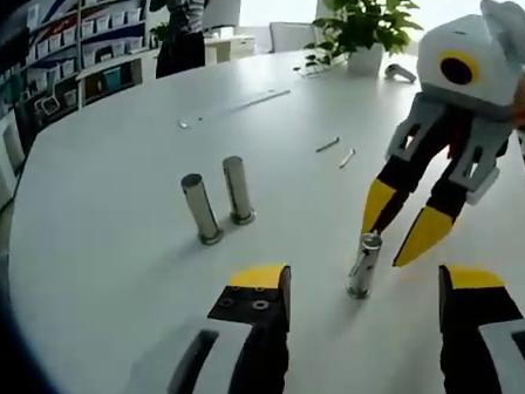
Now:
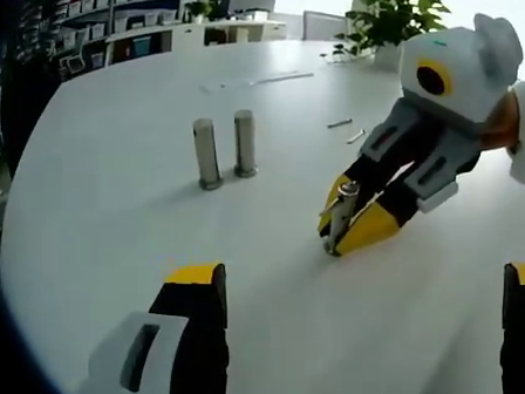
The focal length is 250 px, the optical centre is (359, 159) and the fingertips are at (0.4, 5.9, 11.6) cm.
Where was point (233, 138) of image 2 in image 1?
[225, 186]
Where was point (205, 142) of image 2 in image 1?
[197, 198]
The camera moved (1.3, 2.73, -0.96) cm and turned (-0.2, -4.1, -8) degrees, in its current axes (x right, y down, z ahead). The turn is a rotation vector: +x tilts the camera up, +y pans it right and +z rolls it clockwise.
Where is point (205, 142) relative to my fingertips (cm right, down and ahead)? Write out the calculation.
Same point in image 1: (197, 198)
Lens distortion: too large to triangulate
Estimated depth ≈ 18.4 cm
Right of the camera ≈ -13.3 cm
Down from the camera ≈ -1.5 cm
From the fingertips = (right, down, depth) - fingertips = (-13.3, -1.5, 18.4) - (0.4, 5.9, 11.6) = (-13.7, -7.4, 6.8) cm
Between the fingers? no
